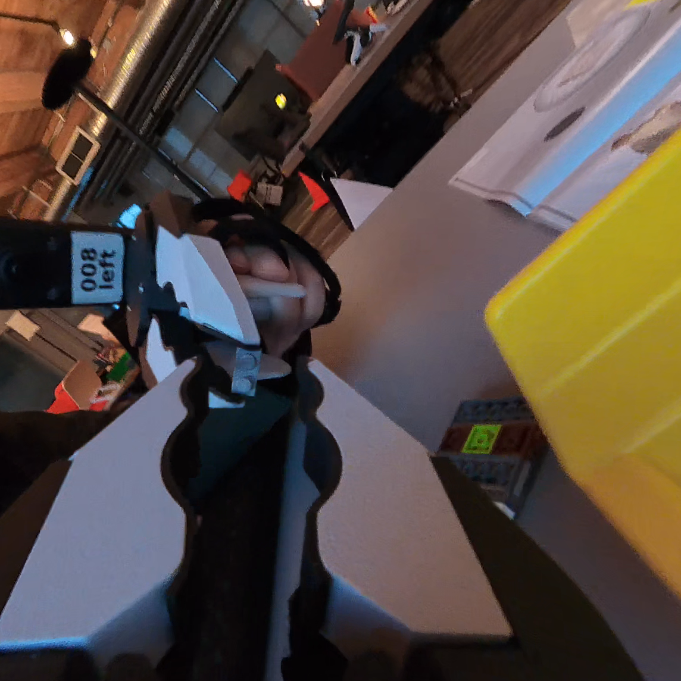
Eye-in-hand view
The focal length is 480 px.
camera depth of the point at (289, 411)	45.2 centimetres
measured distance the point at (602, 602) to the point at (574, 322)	9.9 centimetres
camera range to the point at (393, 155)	185.1 centimetres
